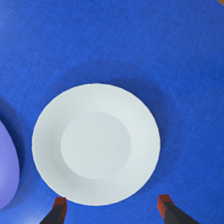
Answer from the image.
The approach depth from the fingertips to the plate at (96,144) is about 19.2 centimetres.
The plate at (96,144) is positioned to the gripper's left.
